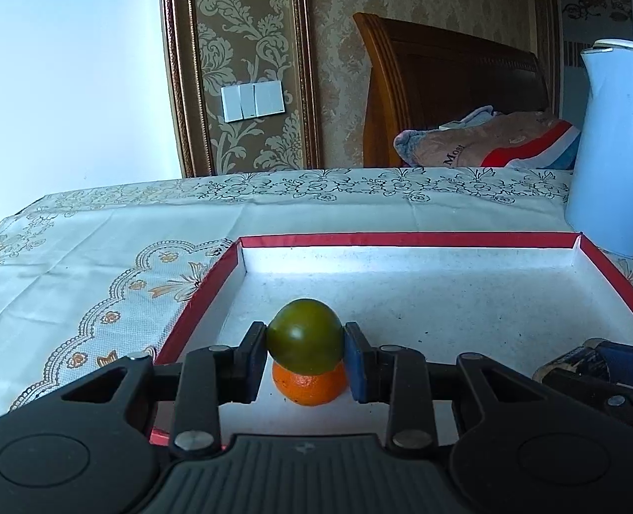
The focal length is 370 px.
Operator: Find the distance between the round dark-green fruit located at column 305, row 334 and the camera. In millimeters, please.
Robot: about 141 millimeters
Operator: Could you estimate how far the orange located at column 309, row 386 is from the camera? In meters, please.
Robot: about 0.185 meters
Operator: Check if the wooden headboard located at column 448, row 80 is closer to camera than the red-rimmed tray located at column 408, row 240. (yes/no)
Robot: no
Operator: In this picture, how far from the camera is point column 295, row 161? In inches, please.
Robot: about 41.1 inches
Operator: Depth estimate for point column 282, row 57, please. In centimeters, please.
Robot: about 89.5 centimeters
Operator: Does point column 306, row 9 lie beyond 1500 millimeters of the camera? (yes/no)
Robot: no
